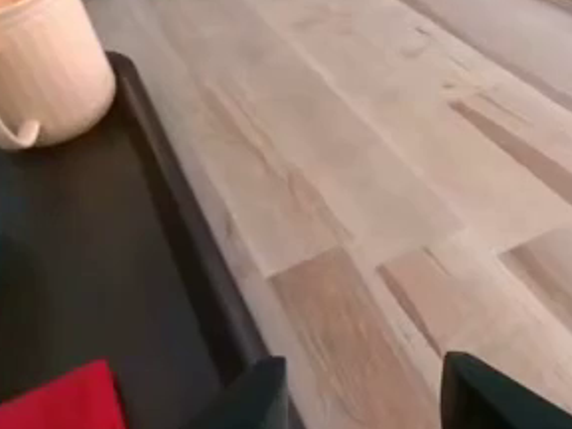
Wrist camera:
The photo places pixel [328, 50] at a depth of 43.7 cm.
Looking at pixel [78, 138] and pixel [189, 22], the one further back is pixel [189, 22].
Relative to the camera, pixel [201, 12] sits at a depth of 53.9 cm.
